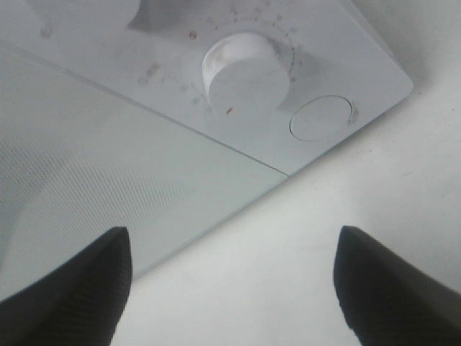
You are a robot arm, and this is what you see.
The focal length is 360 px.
the flat round white button @ (x=320, y=117) vertical displacement from gripper boresight, wrist camera: up 2.2 cm
the flat round white button @ (x=320, y=117) side relative to gripper (left/right): right
forward distance from the gripper tips along the approach axis to the flat round white button @ (x=320, y=117): 9.5 cm
